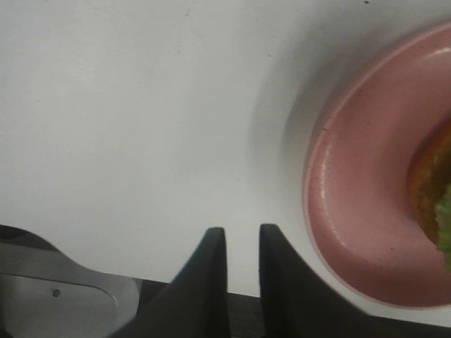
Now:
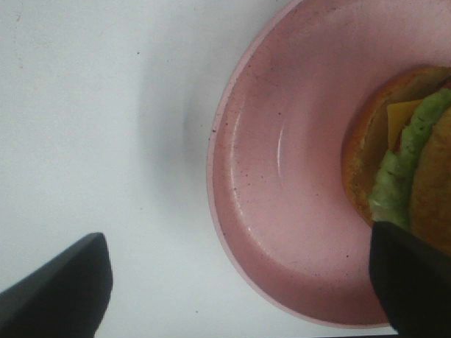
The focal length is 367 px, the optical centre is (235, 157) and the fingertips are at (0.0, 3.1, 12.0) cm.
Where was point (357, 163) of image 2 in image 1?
[428, 174]
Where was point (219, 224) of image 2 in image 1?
[307, 203]
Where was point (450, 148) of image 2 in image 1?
out of view
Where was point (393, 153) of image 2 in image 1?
out of view
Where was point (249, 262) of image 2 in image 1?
[319, 235]
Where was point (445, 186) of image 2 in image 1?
out of view
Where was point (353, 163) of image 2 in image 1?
[423, 174]
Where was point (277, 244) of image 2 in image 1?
[343, 226]
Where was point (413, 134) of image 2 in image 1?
out of view
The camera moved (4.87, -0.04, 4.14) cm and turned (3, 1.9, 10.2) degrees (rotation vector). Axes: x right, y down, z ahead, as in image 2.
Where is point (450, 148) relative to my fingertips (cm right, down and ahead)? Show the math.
Match in image 1: out of view, so can't triangulate
Depth ≈ 15.3 cm
Right of the camera = (x - centre x) · depth / focal length = (450 - 235) · 15.3 / 367 = 9.0 cm
Down from the camera = (y - centre y) · depth / focal length = (148 - 157) · 15.3 / 367 = -0.4 cm
From the fingertips = (right, down, depth) - fingertips = (9.0, -0.4, 15.3) - (0.0, 3.1, 12.0) = (9.0, -3.5, 3.3) cm
Between the fingers? no
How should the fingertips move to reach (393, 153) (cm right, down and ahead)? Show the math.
Match in image 1: out of view, so can't triangulate
Depth ≈ 17.4 cm
Right of the camera = (x - centre x) · depth / focal length = (393 - 235) · 17.4 / 367 = 7.5 cm
Down from the camera = (y - centre y) · depth / focal length = (153 - 157) · 17.4 / 367 = -0.2 cm
From the fingertips = (right, down, depth) - fingertips = (7.5, -0.2, 17.4) - (0.0, 3.1, 12.0) = (7.5, -3.3, 5.4) cm
Between the fingers? no
